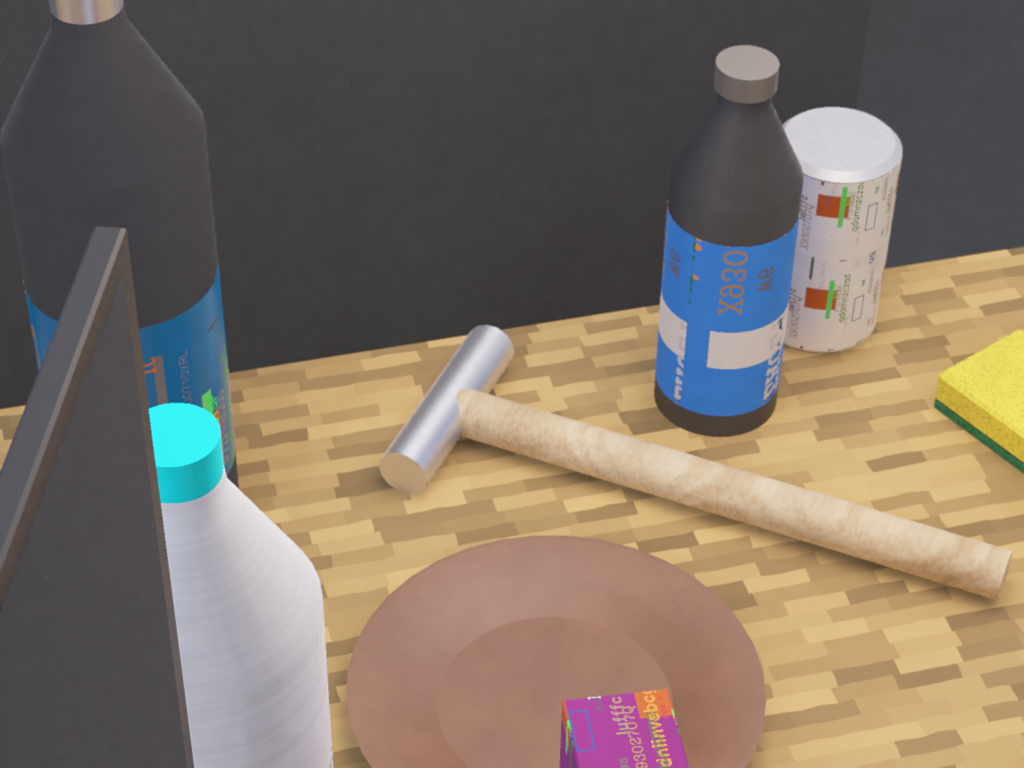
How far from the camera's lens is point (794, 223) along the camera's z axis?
1.100 m

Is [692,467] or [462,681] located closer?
[462,681]

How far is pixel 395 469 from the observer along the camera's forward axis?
1.129m

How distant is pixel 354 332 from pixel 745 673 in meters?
0.648

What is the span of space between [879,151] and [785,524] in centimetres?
20.5

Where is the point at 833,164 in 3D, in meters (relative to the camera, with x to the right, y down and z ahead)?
(0.165, -0.113, 1.148)

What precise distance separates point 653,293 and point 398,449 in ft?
1.876

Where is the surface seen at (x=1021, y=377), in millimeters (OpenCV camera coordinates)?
(267, -3, 1173)

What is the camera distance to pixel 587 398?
3.915 ft

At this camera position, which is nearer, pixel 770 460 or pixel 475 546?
pixel 475 546

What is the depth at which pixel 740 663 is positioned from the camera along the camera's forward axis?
1.032 m

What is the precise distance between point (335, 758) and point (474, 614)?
0.335 ft

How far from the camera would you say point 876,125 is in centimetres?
117.5

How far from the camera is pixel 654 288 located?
1.659 metres

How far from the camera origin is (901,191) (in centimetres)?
273.4

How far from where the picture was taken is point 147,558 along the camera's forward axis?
600 mm

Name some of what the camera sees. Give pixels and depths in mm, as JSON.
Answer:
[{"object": "bottle", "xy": [729, 256], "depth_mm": 1093}, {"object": "can", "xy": [840, 226], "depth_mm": 1162}]

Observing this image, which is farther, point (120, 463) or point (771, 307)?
point (771, 307)
